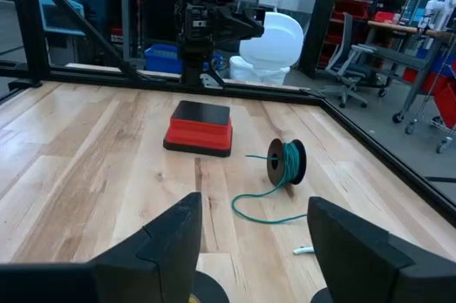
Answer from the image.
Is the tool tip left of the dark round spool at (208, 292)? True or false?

False.

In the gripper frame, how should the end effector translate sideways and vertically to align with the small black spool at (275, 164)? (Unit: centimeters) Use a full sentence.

The alignment correction needed for the small black spool at (275, 164) in gripper coordinates is 5.4 centimeters right and 10.2 centimeters down.

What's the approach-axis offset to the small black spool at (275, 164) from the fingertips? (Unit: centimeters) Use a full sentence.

The forward distance from the fingertips along the approach axis to the small black spool at (275, 164) is 29.5 centimeters.

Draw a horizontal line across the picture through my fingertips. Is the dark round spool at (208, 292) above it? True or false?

False.

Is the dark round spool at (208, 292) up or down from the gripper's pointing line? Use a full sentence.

In the gripper's own frame, the vertical direction toward the dark round spool at (208, 292) is down.

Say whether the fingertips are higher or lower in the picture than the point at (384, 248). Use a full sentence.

In the picture, the fingertips appear higher than the point at (384, 248).

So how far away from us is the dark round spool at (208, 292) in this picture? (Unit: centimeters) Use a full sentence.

The depth at the dark round spool at (208, 292) is 23.4 centimeters.

